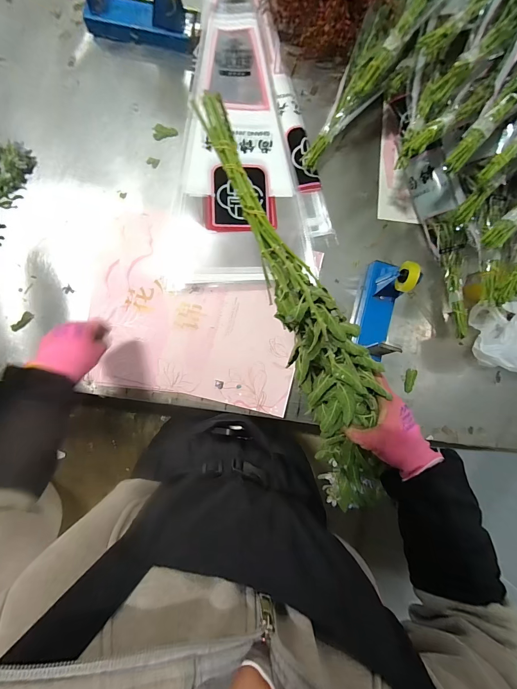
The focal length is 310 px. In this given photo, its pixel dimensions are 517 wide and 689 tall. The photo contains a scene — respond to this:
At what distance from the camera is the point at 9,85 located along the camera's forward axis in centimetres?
61.8

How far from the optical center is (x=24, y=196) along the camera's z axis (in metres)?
0.61

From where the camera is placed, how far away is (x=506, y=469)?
0.69 meters

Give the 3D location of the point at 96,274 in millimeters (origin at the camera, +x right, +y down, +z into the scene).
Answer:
(-323, -140, 622)

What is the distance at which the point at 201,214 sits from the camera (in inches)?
24.27

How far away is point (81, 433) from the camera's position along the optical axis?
134.3 cm

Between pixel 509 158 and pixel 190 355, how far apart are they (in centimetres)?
62.6

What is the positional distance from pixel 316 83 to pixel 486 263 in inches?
20.46

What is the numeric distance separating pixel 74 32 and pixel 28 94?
16.0 cm

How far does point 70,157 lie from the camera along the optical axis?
624 mm

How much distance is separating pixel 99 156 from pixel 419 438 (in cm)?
76.4

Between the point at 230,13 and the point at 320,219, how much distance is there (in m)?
0.46

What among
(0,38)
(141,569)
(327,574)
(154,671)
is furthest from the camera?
(0,38)

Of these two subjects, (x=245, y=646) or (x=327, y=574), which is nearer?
(x=245, y=646)

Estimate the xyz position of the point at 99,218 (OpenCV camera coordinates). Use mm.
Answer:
(-318, -251, 622)

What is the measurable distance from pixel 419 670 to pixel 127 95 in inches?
36.39

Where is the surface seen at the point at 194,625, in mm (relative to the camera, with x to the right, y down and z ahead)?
(-40, 174, 193)

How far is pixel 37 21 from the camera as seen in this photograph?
2.055 feet

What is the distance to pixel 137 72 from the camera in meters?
0.64

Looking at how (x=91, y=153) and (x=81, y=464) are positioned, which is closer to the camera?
(x=91, y=153)

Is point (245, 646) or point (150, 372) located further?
point (150, 372)

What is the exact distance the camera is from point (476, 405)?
693mm

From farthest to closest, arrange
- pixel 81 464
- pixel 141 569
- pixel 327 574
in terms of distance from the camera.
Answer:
pixel 81 464 → pixel 327 574 → pixel 141 569
